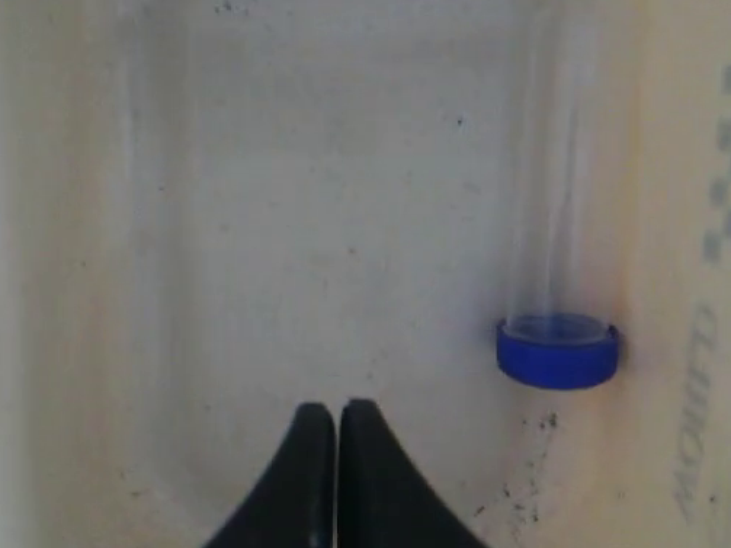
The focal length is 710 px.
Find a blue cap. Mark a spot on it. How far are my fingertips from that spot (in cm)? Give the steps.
Where the fingertips would meet: pixel (335, 456), depth ≈ 12.0 cm
Blue cap: pixel (550, 352), depth ≈ 20.2 cm
Ahead = object depth - fingertip depth = 20.2 - 12.0 = 8.2 cm
Right of the fingertips ≈ 6.0 cm
Down from the fingertips ≈ -0.7 cm
Distance = √(ahead² + right² + down²) = √(8.2² + 6.0² + (-0.7)²) = 10.2 cm
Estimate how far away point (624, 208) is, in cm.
21.2
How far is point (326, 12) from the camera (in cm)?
21.1
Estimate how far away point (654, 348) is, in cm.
19.3
